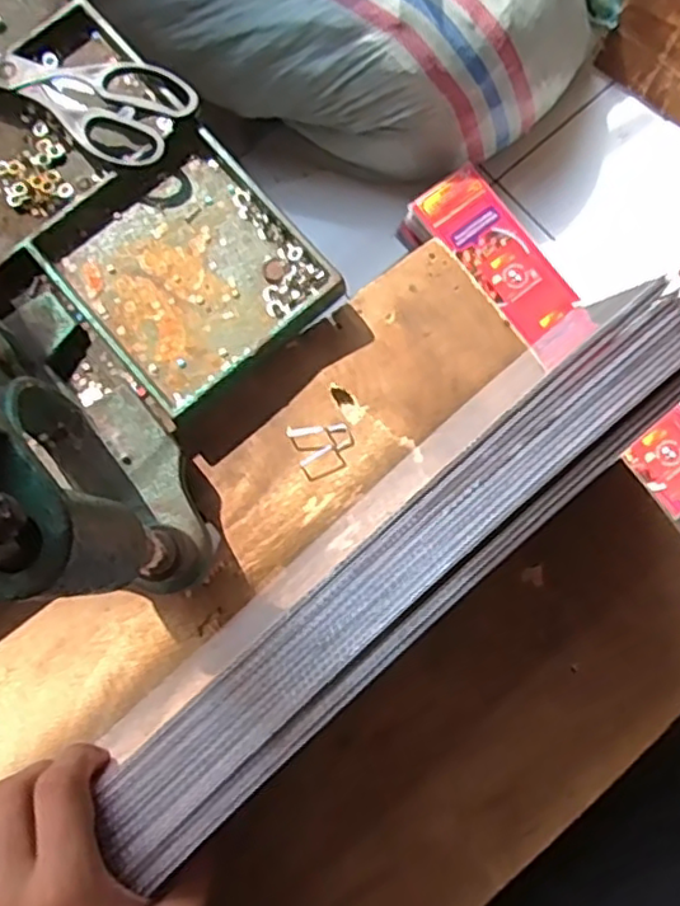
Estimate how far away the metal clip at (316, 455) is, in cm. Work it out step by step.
Opposite edges: (298, 463), (355, 440)
Physical size ≈ 3.7 cm
Apparent size = √((355 − 298)² + (463 − 440)²) = 61 px
Focal length ≈ 750 px
Distance = focal length × physical size ÷ apparent size = 750 × 3.7 ÷ 61 = 45.5 cm
